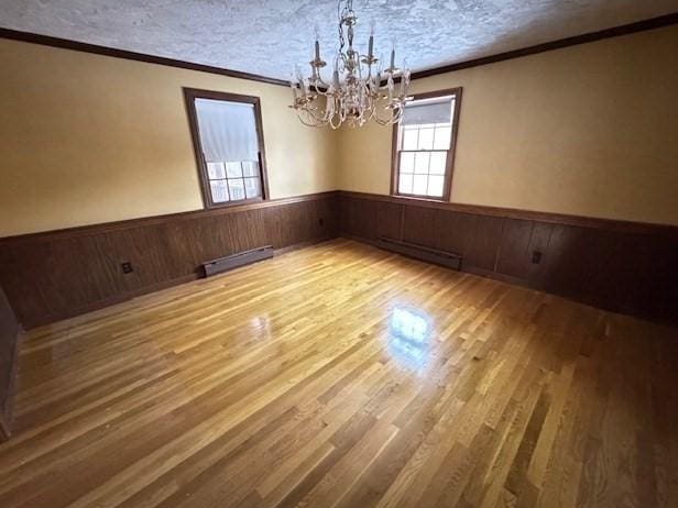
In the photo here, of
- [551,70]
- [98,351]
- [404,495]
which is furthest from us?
[551,70]

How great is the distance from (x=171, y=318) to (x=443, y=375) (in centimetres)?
245

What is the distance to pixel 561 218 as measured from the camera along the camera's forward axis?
2.88 m

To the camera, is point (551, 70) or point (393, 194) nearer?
point (551, 70)

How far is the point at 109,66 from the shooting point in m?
2.62

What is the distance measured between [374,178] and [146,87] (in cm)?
298

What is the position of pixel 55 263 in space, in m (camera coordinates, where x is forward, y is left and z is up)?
(2.62, 2.65, -0.09)

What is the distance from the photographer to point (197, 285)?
11.2 ft

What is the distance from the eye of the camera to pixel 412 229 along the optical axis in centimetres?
414

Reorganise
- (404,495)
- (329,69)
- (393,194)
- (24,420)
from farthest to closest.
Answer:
(393,194) → (329,69) → (24,420) → (404,495)

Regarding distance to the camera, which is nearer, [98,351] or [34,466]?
[34,466]

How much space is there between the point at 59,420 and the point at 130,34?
284 centimetres

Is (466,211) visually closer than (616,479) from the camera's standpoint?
No

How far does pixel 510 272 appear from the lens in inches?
131

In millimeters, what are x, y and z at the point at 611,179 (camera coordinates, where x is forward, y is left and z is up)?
(2591, -2425, 661)

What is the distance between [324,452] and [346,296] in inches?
66.2

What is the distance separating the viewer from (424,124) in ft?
12.3

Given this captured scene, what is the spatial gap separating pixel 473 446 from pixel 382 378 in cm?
63

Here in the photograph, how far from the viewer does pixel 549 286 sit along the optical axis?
307 cm

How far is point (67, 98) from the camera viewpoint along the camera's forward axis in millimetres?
2474

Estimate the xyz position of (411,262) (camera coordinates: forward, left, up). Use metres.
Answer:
(3.98, -0.99, -0.12)

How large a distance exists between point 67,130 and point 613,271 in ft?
16.9

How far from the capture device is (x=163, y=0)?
182 centimetres
